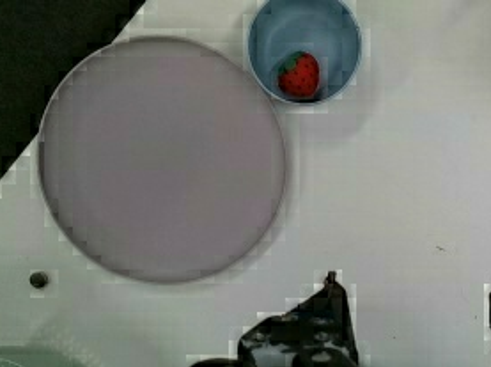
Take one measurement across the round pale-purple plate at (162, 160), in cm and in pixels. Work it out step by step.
Physical size ~ 23.1 cm
Opposite edges: (39, 160), (286, 160)
Size in pixels = 286 - 39 = 247 px
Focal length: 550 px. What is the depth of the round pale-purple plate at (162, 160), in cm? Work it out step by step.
Depth = focal length * physical size / size in pixels = 550 * 23.1 / 247 = 51.4 cm
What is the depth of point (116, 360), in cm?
54.8
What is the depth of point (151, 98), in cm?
52.9
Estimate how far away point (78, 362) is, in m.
0.55
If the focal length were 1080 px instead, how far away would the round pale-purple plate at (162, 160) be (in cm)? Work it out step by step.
Depth = focal length * physical size / size in pixels = 1080 * 23.1 / 247 = 101.0 cm
